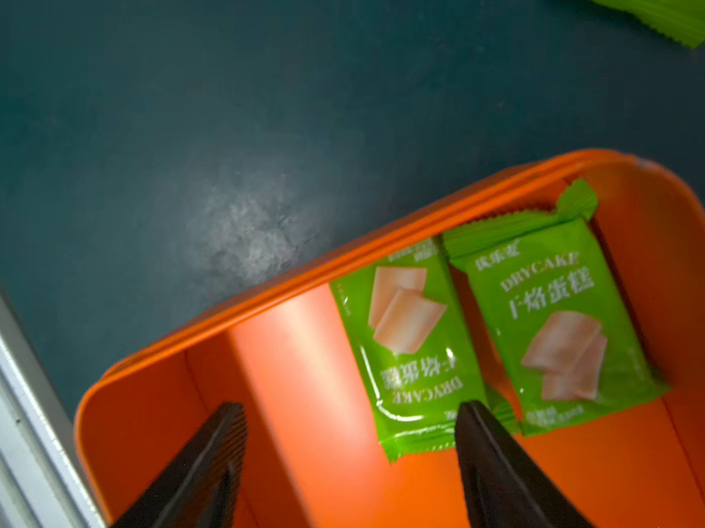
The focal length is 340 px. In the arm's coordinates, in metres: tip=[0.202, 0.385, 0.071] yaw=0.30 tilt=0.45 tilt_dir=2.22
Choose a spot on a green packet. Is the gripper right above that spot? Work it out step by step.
Green packet: pixel (529, 258)
Going straight down, the gripper lands at: (352, 368)
Gap right in the image ≈ 0.062 m
Gap up in the image ≈ 0.042 m
Image right, in the arm's axes = (cos(yaw), sin(yaw)) = (cos(0.30), sin(0.30)) = (0.955, 0.296)
Image up, in the arm's axes = (-sin(yaw), cos(yaw)) = (-0.296, 0.955)
Move = gap right × image right + gap up × image up = 0.062 × (0.955, 0.296) + 0.042 × (-0.296, 0.955) = (0.047, 0.058) m
Target = tip + move = (0.202, 0.385) + (0.047, 0.058) = (0.249, 0.443) m
Distance to move = √(0.047² + 0.058²) = 0.075 m
Lined up (within 0.02 m)? 0.075 ≥ 0.02, so no
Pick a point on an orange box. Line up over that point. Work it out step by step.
Orange box: pixel (692, 468)
Going straight down, the gripper lands at: (352, 368)
Gap right in the image ≈ 0.131 m
Gap up in the image ≈ -0.034 m
Image right, in the arm's axes = (cos(yaw), sin(yaw)) = (cos(0.30), sin(0.30)) = (0.955, 0.296)
Image up, in the arm's axes = (-sin(yaw), cos(yaw)) = (-0.296, 0.955)
Move = gap right × image right + gap up × image up = 0.131 × (0.955, 0.296) + (-0.034) × (-0.296, 0.955) = (0.135, 0.006) m
Target = tip + move = (0.202, 0.385) + (0.135, 0.006) = (0.337, 0.391) m
Distance to move = √(0.135² + 0.006²) = 0.135 m
Already lined up (within 0.02 m)? 0.135 ≥ 0.02, so no
